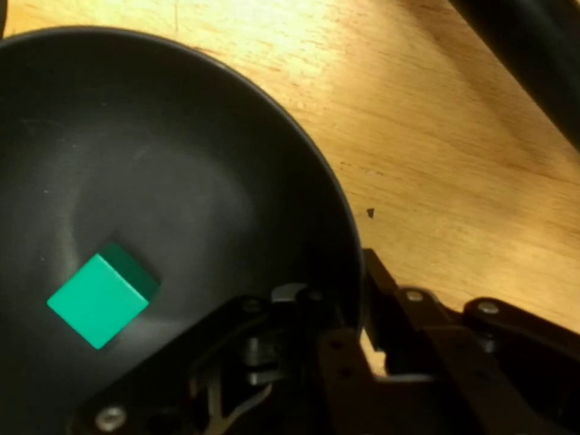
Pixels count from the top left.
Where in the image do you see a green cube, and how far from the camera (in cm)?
column 97, row 299, 17.9 centimeters
